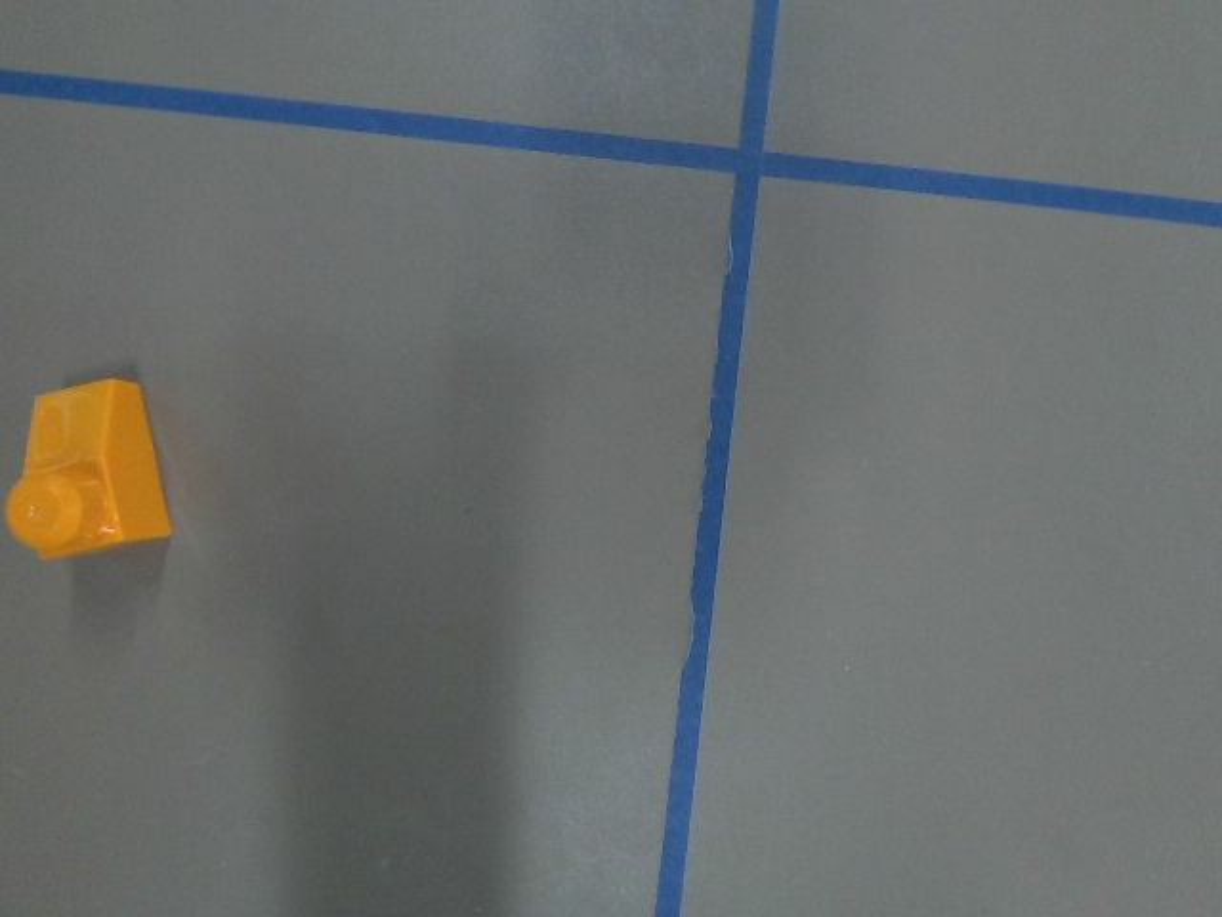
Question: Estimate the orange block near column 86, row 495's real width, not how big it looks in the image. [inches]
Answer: about 2.0 in

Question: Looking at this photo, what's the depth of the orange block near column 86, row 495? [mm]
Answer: about 309 mm

